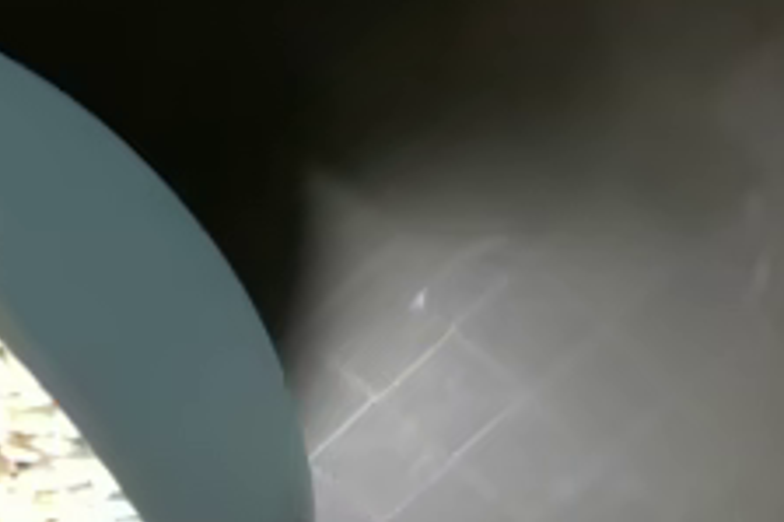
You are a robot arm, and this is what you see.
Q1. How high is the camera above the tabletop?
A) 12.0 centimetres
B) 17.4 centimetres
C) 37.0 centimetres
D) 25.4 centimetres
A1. A

